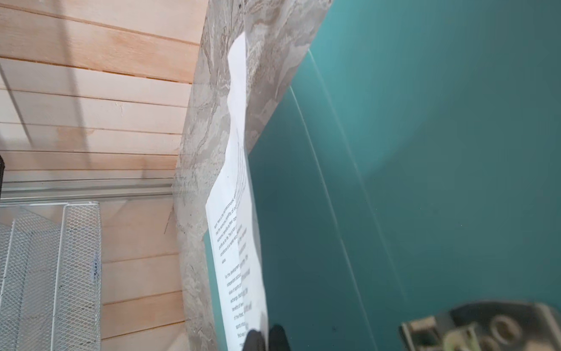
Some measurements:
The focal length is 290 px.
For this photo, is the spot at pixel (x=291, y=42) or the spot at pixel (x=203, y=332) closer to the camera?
spot at pixel (x=291, y=42)
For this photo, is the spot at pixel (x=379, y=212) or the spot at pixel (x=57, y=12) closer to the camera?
spot at pixel (x=379, y=212)
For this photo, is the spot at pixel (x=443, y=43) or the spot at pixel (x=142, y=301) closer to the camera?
spot at pixel (x=443, y=43)
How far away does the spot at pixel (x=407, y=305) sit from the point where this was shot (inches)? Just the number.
3.5
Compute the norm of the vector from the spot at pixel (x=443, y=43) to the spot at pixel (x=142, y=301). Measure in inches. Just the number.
23.9
